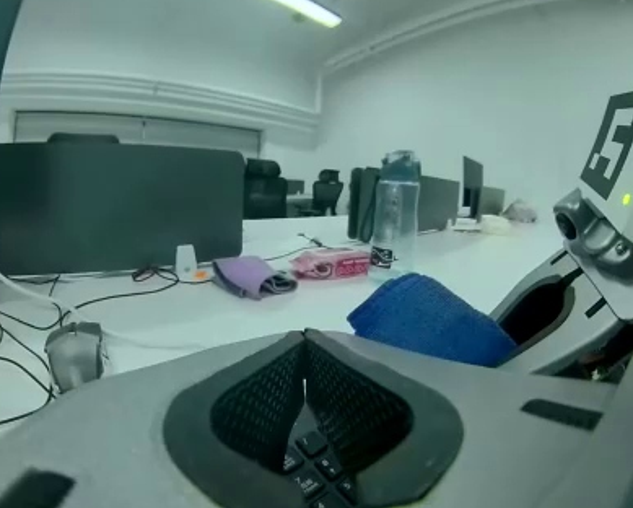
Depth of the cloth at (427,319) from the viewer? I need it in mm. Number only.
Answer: 154
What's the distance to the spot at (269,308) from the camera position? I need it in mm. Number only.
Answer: 369
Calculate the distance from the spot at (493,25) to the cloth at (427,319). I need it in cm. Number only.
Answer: 331.8
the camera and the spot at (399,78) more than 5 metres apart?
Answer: No
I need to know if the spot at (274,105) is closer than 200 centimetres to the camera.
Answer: No
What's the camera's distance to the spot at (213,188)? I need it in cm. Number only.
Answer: 45.9
